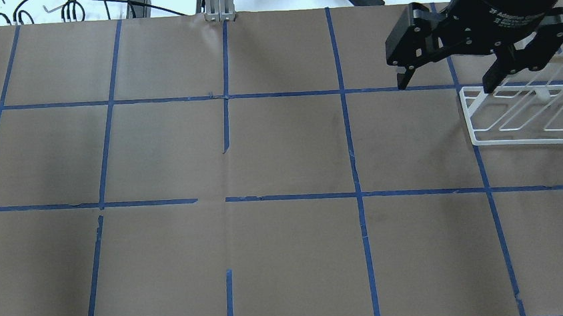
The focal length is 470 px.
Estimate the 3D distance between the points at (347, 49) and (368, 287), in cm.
52.9
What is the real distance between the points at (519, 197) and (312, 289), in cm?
42.9
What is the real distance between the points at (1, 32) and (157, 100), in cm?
43.5
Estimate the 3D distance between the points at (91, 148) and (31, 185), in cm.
13.8
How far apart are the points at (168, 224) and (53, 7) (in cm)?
74.5
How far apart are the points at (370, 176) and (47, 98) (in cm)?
69.1
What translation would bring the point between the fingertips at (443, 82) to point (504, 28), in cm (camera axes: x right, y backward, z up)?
-1.4, 13.1, 0.9
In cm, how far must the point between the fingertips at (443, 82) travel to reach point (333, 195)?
38.0
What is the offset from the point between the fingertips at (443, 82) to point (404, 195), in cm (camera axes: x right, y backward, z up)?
9.9, -35.5, -11.5
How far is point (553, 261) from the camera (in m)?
0.80
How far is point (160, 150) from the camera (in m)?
0.94
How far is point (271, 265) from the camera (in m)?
0.83
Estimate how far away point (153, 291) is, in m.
0.82
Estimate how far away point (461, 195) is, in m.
0.86
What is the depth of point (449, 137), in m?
0.91
